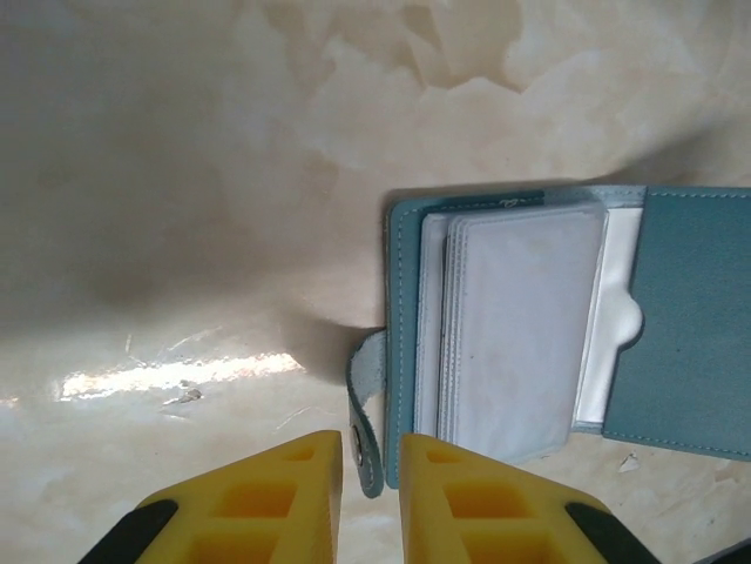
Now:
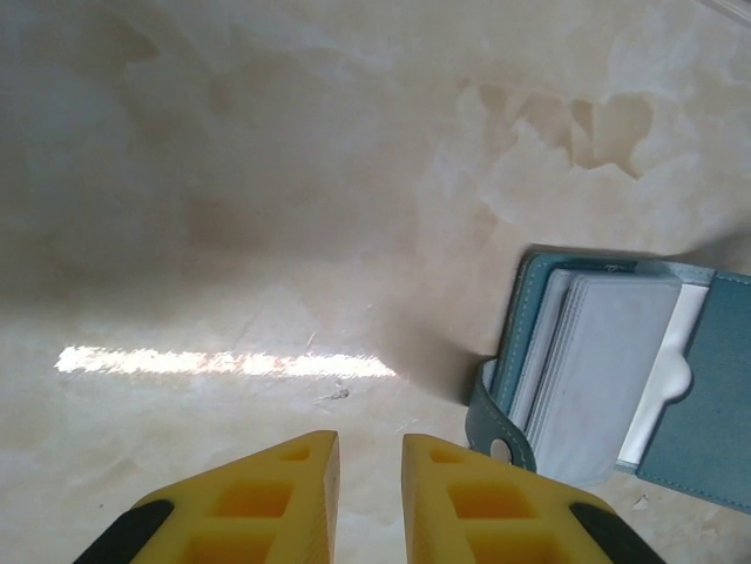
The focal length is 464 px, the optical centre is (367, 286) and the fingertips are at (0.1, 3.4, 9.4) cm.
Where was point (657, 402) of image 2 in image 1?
[609, 349]
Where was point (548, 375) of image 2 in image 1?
[447, 339]
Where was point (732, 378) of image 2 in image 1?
[688, 309]
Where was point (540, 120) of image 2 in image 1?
[361, 38]
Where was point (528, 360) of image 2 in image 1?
[420, 325]
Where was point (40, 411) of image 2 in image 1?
out of view
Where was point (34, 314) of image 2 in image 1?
out of view
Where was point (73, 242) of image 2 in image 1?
out of view
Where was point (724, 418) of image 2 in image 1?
[686, 356]
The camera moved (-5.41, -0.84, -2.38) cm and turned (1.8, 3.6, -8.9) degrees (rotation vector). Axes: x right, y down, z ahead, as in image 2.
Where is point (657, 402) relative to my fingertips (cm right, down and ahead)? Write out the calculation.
Same point in image 1: (609, 349)
Lens distortion: small
Corrected for the turn = (609, 349) rotated by (-1.8, -3.6, 8.9) degrees = (561, 395)
Disparity in x = 561 - 657 = -96 px
Pixels from centre = 561 - 367 = 194 px
Depth = (focal length * move right - pixels from centre * move ahead) / disparity = (464 * (-5.41) - 194 * (-2.38)) / (-96) = (-2510.24 - (-461.72)) / (-96) = -2048.52 / (-96) = 21.3 cm
Right of the camera: about 13.5 cm
Down from the camera: about 5.4 cm
Offset = (right, down, depth) - fingertips = (13.5, 5.4, 21.3) - (0.1, 3.4, 9.4) = (13.4, 2.0, 11.9) cm
Would closing now pinch that exact spot? no
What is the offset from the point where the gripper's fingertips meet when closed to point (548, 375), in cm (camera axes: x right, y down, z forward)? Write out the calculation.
Same point in image 1: (447, 339)
Lens distortion: small
Corrected for the turn = (447, 339) rotated by (-1.8, -3.6, 8.9) degrees = (407, 363)
Disparity in x = 407 - 548 = -141 px
Pixels from centre = 407 - 367 = 40 px
Depth = (focal length * move right - pixels from centre * move ahead) / disparity = (464 * (-5.41) - 40 * (-2.38)) / (-141) = (-2510.24 - (-95.2)) / (-141) = -2415.04 / (-141) = 17.1 cm
Right of the camera = (x - centre x) * depth / focal length = (548 - 367) * 17.1 / 464 = 6.7 cm
Down from the camera = (y - centre y) * depth / focal length = (375 - 286) * 17.1 / 464 = 3.3 cm
Offset = (right, down, depth) - fingertips = (6.7, 3.3, 17.1) - (0.1, 3.4, 9.4) = (6.6, -0.1, 7.7) cm
Would closing now pinch that exact spot? no
